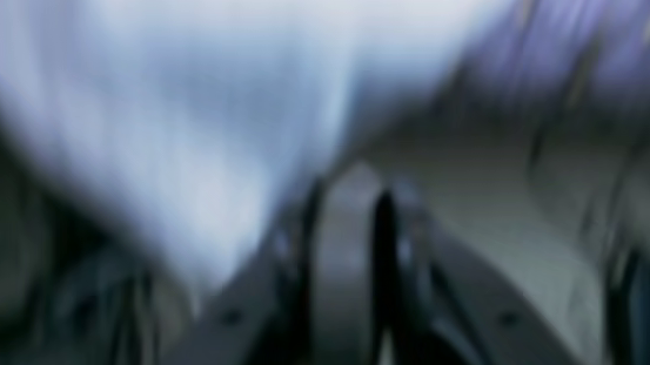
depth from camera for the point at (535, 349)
Roughly 7.4 centimetres.
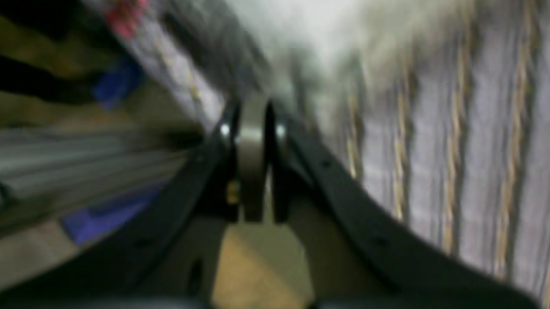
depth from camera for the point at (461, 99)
Roughly 16.7 centimetres.
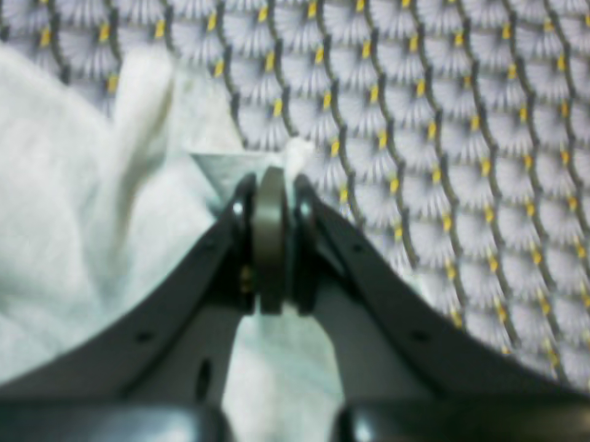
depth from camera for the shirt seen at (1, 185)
Roughly 15.4 centimetres.
